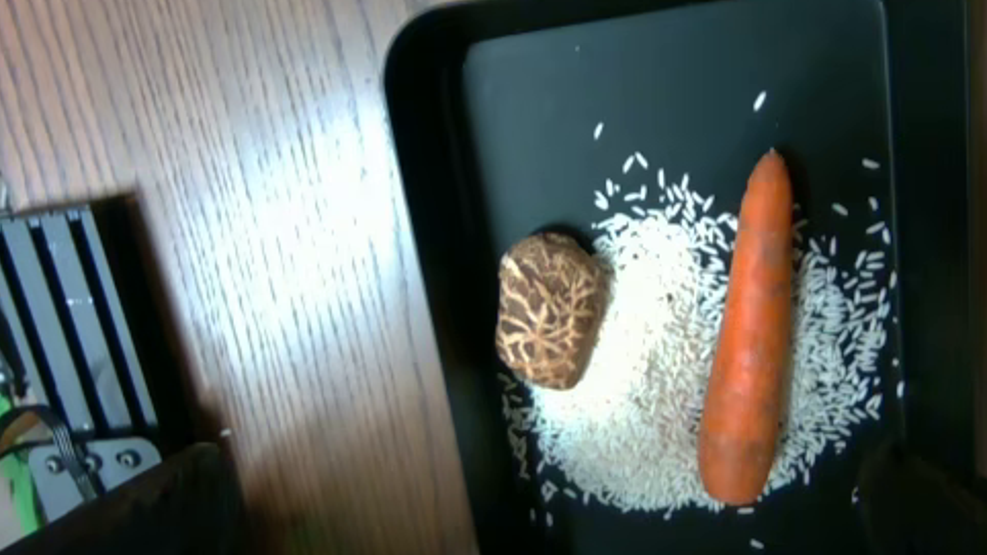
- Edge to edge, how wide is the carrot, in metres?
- 0.024 meters.
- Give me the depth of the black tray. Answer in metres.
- 0.237 meters.
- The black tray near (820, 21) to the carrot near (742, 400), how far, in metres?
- 0.141 meters.
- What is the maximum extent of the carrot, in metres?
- 0.134 meters.
